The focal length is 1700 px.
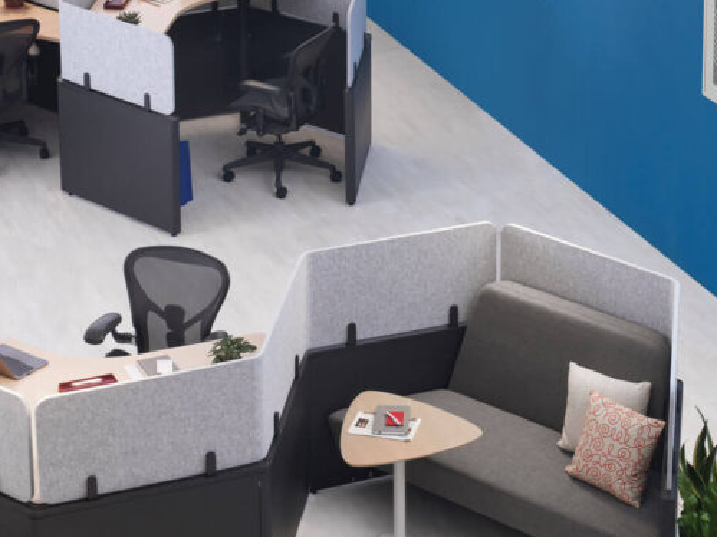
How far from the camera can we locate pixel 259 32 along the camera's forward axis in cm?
989

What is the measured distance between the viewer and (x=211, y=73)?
1000 centimetres

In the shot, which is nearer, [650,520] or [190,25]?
[650,520]

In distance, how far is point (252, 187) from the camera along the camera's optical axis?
366 inches

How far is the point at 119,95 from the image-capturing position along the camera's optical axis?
8649mm

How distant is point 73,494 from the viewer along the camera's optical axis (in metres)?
5.54

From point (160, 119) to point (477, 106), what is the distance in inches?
98.8

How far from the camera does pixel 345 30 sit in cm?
929

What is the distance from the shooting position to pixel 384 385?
665cm

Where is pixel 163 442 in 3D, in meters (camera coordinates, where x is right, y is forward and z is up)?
(-0.65, 5.60, -0.58)

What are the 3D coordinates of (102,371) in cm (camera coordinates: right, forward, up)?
(-91, 603, -37)

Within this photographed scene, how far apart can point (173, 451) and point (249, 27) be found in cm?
472

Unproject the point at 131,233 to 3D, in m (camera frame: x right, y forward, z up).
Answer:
(-1.17, 8.71, 0.18)

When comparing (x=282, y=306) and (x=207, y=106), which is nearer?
(x=282, y=306)

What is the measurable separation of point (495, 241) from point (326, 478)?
1141mm

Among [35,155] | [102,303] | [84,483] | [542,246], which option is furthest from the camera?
[35,155]

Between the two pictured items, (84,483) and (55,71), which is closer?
(84,483)

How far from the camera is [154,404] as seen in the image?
5.52 m

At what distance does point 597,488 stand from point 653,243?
275 cm

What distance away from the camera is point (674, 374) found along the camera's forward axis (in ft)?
19.9

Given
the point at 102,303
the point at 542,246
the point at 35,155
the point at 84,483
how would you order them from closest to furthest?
the point at 84,483
the point at 542,246
the point at 102,303
the point at 35,155

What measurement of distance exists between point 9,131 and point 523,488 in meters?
4.69

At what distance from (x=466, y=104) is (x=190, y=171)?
6.57 ft
